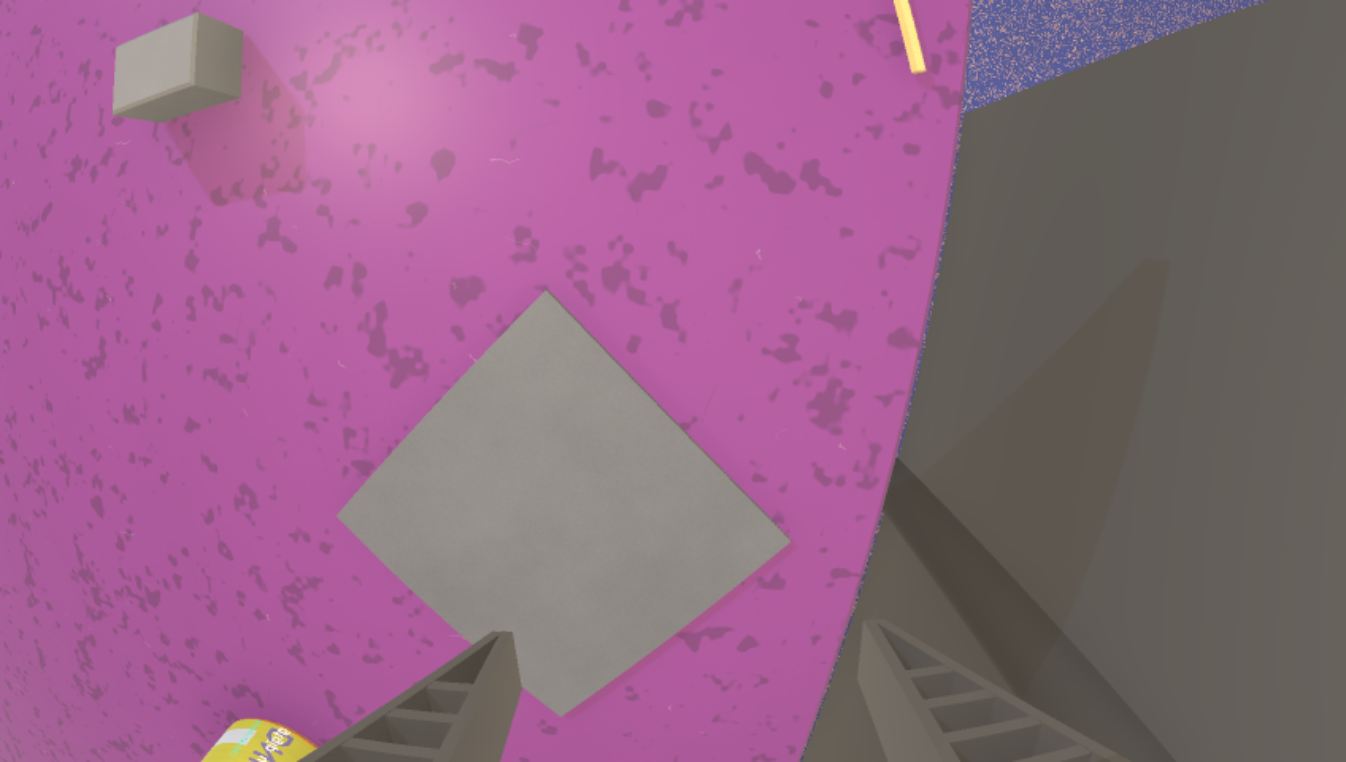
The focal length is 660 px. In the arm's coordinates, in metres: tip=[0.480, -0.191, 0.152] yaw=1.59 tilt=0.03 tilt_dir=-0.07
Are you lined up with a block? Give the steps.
Block: pixel (178, 70)
Spot straight below the gripper: (684, 474)
Error right in the picture ≈ -0.145 m
Error up in the picture ≈ 0.134 m
Picture right, in the arm's axes = (cos(yaw), sin(yaw)) = (cos(1.59), sin(1.59)) = (-0.019, 1.000)
Picture up, in the arm's axes = (-sin(yaw), cos(yaw)) = (-1.000, -0.019)
Move = error right × picture right + error up × picture up = -0.145 × (-0.019, 1.000) + 0.134 × (-1.000, -0.019) = (-0.131, -0.148) m
Goal = tip + move = (0.480, -0.191) + (-0.131, -0.148) = (0.349, -0.339) m
Distance to move = √((-0.131)² + (-0.148)²) = 0.198 m
Lined up (within 0.02 m)? 0.198 ≥ 0.02, so no
